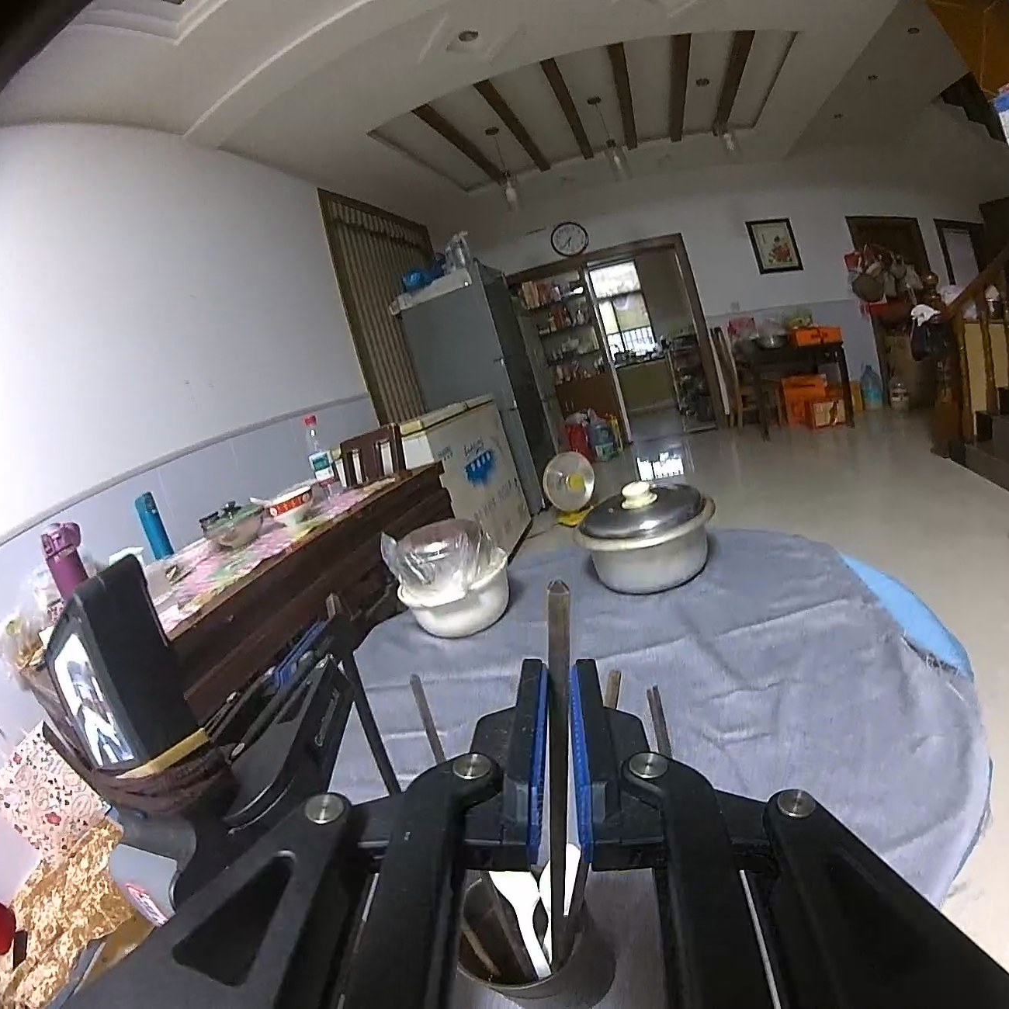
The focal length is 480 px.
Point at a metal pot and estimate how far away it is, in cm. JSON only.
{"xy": [645, 537], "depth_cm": 63.5}
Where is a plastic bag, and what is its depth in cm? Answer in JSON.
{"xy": [438, 562], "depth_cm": 66.4}
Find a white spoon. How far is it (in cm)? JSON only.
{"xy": [520, 888], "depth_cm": 21.3}
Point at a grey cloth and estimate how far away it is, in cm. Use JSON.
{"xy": [787, 677], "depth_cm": 43.3}
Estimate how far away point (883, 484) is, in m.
2.187
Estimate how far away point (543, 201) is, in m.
3.831
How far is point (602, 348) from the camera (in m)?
4.518
